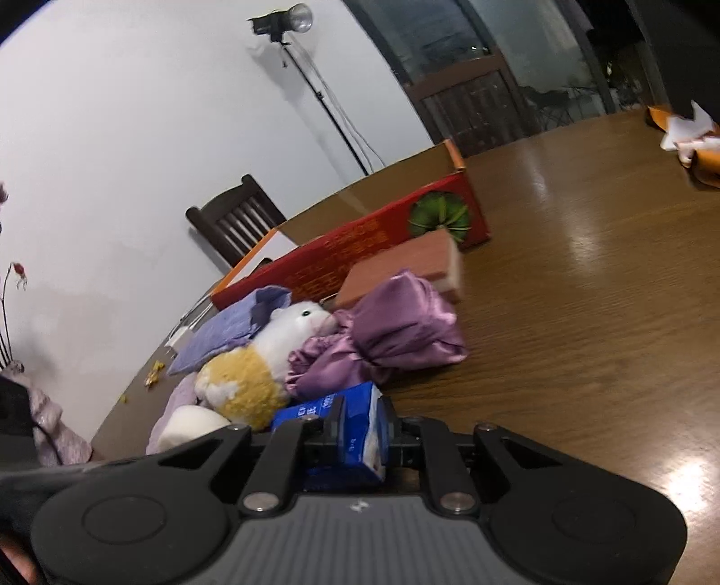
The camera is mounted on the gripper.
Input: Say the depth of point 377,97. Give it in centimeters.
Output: Along the camera's viewing axis, point 377,97 is 155.7 centimeters out.
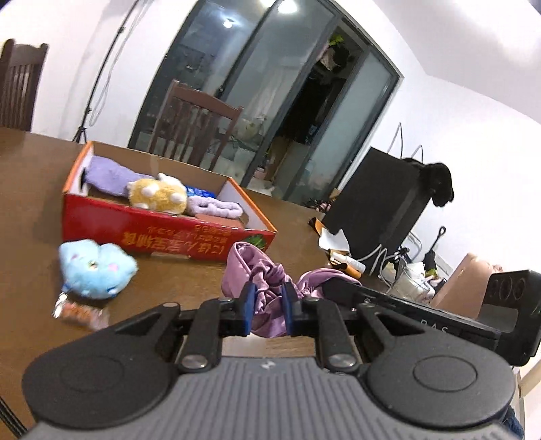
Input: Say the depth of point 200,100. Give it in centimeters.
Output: Along the camera's viewing axis, point 200,100 is 111.3 centimeters out.
